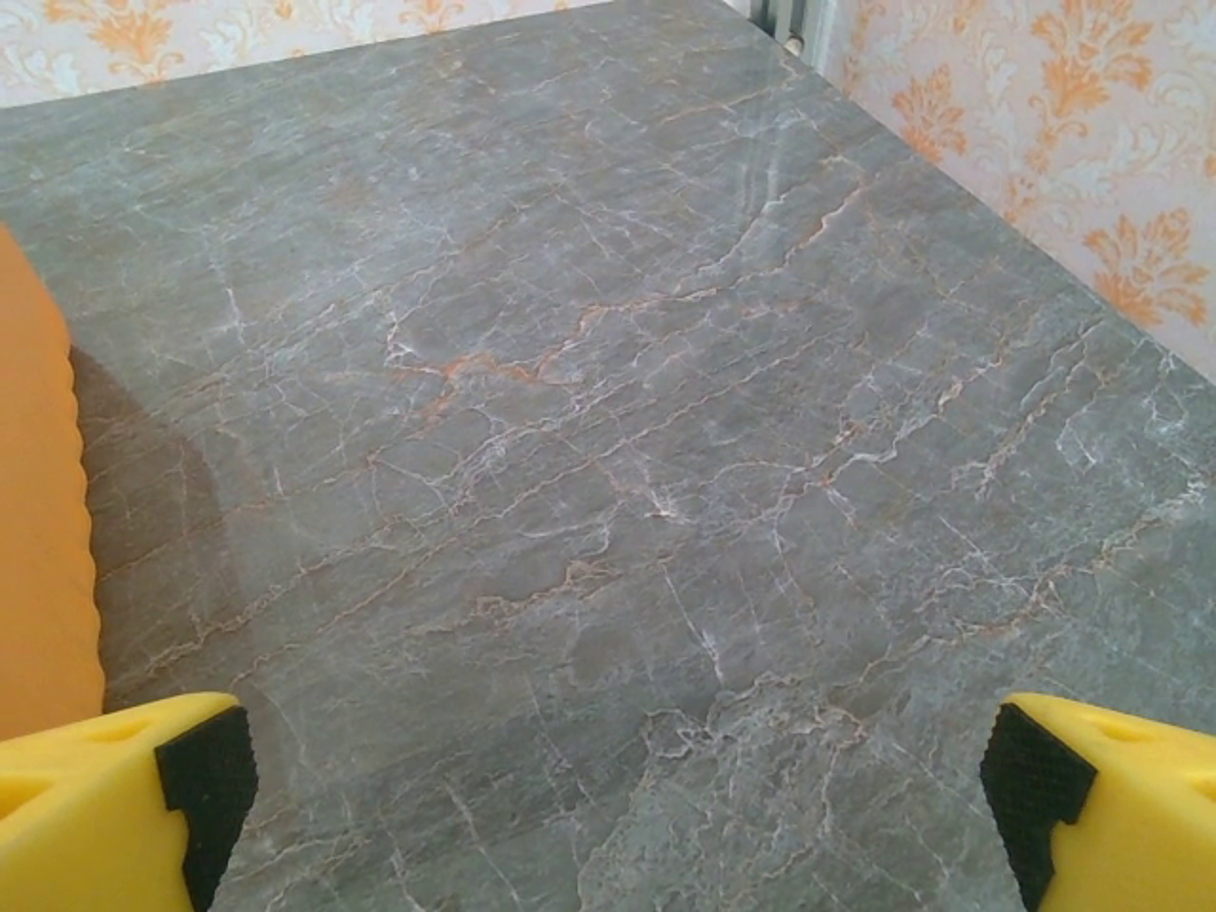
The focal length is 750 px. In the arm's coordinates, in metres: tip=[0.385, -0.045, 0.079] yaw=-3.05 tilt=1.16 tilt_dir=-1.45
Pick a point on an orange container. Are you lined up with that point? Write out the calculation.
Orange container: at (52, 683)
Spot straight below the gripper: (635, 851)
Offset right in the picture ≈ -0.113 m
Offset up in the picture ≈ 0.024 m
Picture right, in the arm's axes = (cos(yaw), sin(yaw)) = (cos(-3.05), sin(-3.05)) = (-0.996, -0.091)
Picture up, in the arm's axes = (-sin(yaw), cos(yaw)) = (0.091, -0.996)
Move = offset right · picture right + offset up · picture up = -0.113 · (-0.996, -0.091) + 0.024 · (0.091, -0.996) = (0.115, -0.014) m
Goal = tip + move = (0.385, -0.045) + (0.115, -0.014) = (0.500, -0.059) m
Length of the move = √(0.115² + (-0.014)²) = 0.116 m
Lined up (within 0.02 m)? 0.116 ≥ 0.02, so no
